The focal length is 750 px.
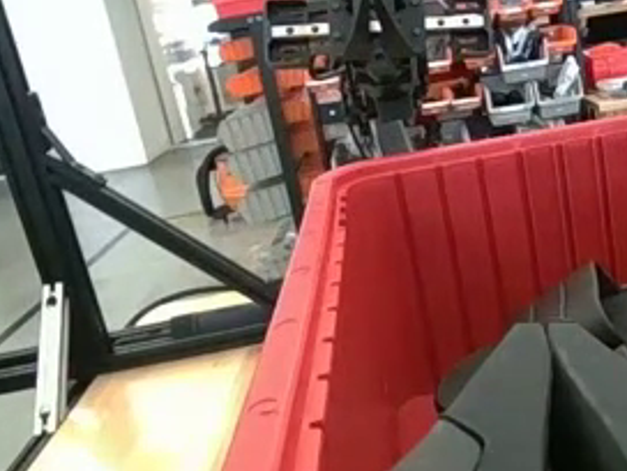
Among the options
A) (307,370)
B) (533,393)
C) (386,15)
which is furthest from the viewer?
(386,15)

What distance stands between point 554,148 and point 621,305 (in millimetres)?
164

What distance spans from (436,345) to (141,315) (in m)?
0.47

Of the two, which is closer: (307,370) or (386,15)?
(307,370)

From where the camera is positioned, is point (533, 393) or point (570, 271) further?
point (570, 271)

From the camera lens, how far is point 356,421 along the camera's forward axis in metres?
0.31

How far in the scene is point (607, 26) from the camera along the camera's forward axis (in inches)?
165.64

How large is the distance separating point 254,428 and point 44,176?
62.4 cm

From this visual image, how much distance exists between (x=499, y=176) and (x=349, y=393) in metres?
0.30

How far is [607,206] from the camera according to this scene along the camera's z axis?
55.9 centimetres

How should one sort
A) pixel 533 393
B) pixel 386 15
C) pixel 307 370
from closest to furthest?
1. pixel 533 393
2. pixel 307 370
3. pixel 386 15

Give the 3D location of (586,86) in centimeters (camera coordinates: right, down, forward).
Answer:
(89.4, -48.9, 231.7)

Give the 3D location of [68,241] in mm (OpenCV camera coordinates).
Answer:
(-240, 6, 817)

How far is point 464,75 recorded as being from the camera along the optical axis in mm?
2331

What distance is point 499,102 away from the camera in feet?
7.50

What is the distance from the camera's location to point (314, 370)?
0.27 metres

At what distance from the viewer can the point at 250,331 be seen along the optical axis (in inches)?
31.92

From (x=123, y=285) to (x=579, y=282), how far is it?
3754 millimetres

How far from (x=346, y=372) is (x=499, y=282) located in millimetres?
302

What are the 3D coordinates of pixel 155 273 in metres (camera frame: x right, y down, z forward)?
(-0.785, 0.197, 4.116)

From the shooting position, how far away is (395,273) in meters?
0.58

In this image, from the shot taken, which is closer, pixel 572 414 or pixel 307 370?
pixel 572 414

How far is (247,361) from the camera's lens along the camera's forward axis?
2.564 feet
